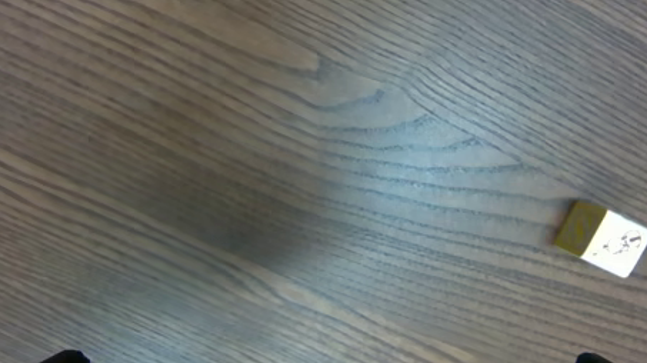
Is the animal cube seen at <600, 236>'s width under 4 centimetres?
yep
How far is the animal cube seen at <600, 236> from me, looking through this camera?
about 0.251 metres
